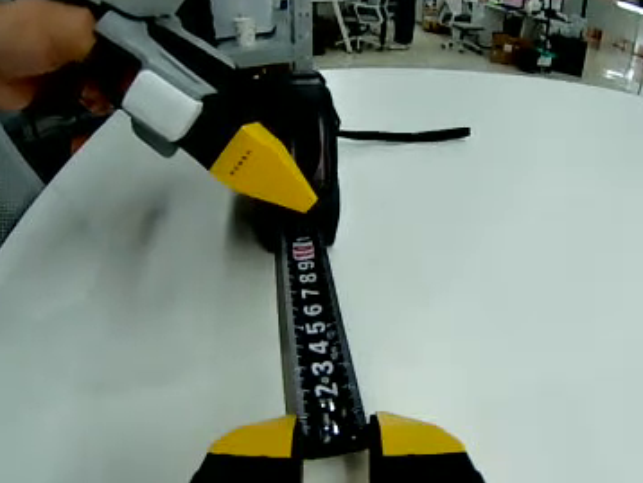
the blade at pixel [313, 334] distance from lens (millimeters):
148
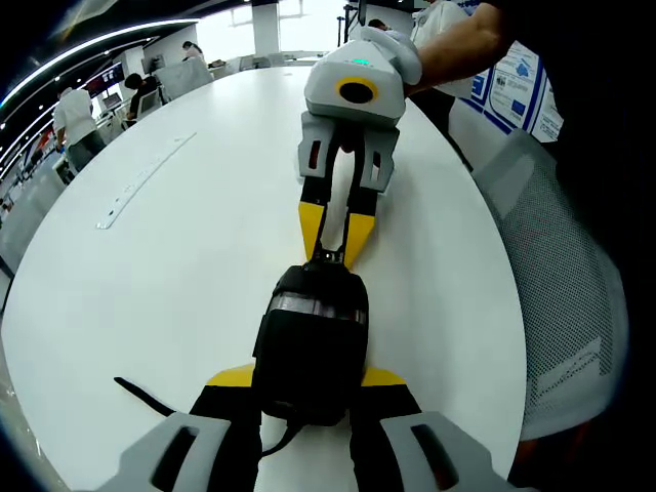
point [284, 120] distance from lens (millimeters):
387
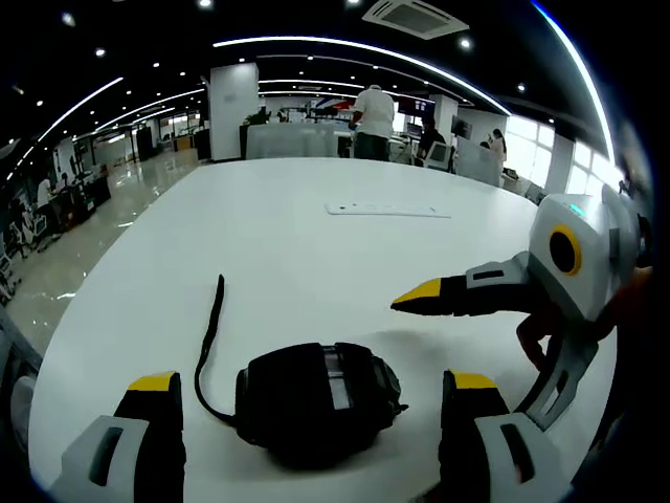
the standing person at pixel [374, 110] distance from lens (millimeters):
2650
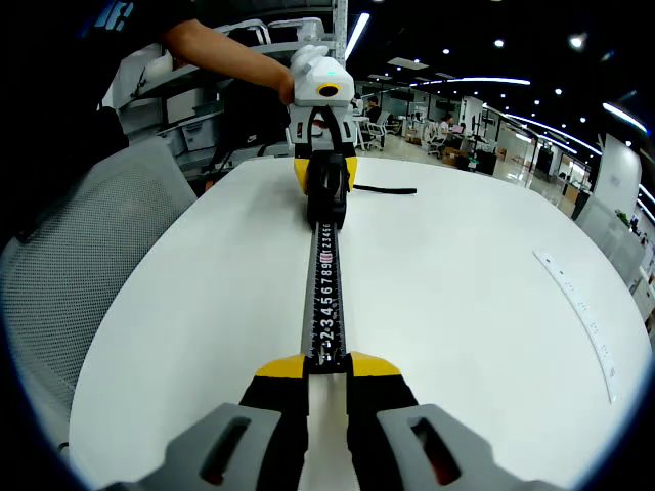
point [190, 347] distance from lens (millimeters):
128
